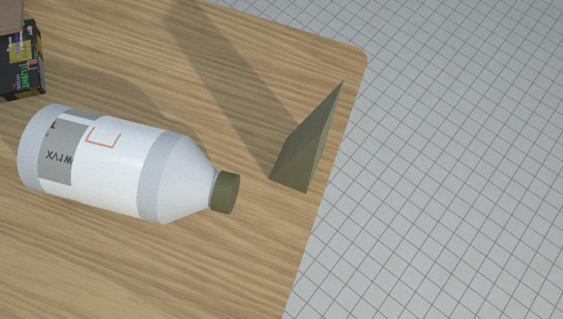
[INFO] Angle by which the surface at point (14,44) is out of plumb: 90 deg
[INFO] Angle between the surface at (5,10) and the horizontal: 9 deg
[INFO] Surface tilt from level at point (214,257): 0 deg
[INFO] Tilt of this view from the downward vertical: 24 deg
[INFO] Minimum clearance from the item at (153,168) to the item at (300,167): 0.029m
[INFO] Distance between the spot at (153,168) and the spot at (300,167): 0.100m
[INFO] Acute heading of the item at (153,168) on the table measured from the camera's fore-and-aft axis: 80 deg
